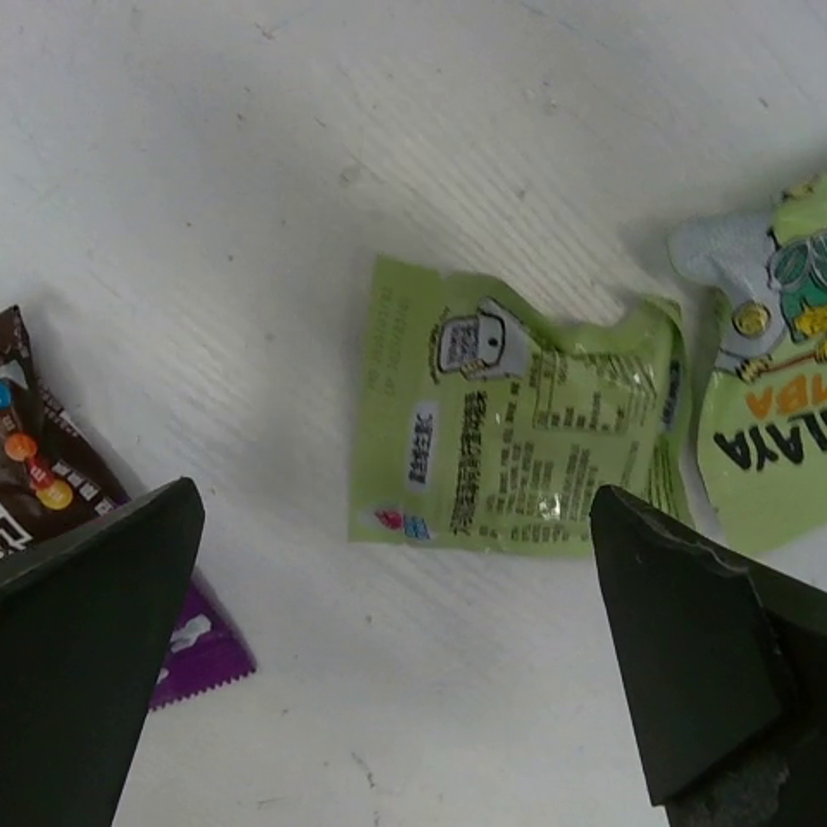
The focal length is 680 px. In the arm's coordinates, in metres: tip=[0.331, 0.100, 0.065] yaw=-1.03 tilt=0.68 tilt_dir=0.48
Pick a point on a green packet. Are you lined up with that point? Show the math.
Green packet: pixel (500, 412)
Where the gripper would land if lowered straight down: (393, 457)
Error right in the picture: about 0.028 m
Error up in the picture: about 0.014 m
Picture right, in the arm's axes = (cos(yaw), sin(yaw)) = (cos(-1.03), sin(-1.03)) = (0.515, -0.857)
Picture up, in the arm's axes = (-sin(yaw), cos(yaw)) = (0.857, 0.515)
Move = error right * picture right + error up * picture up = 0.028 * (0.515, -0.857) + 0.014 * (0.857, 0.515) = (0.026, -0.017) m
New position = tip + move = (0.331, 0.100) + (0.026, -0.017) = (0.357, 0.083) m
Distance to move = sqrt(0.026^2 + (-0.017)^2) = 0.031 m
Lined up (within 0.02 m)? 0.031 >= 0.02, so no
